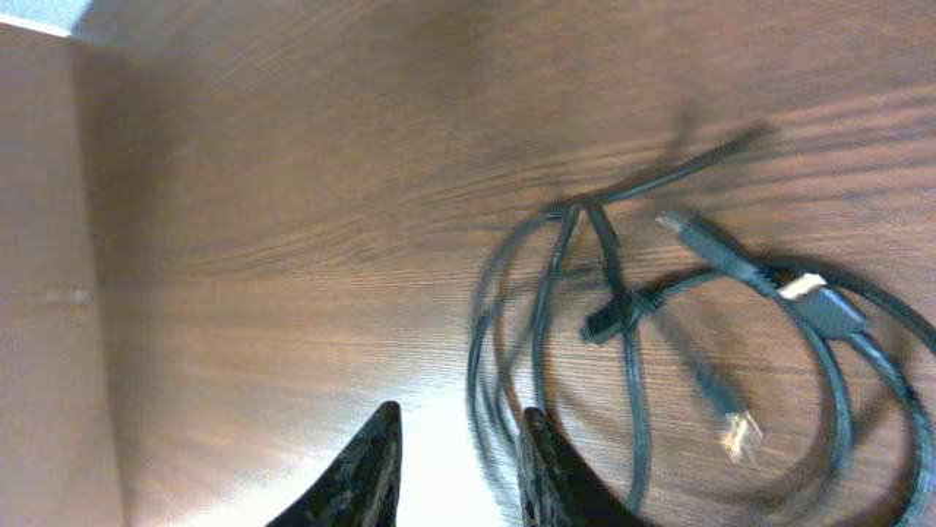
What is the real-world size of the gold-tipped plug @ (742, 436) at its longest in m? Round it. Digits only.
0.02

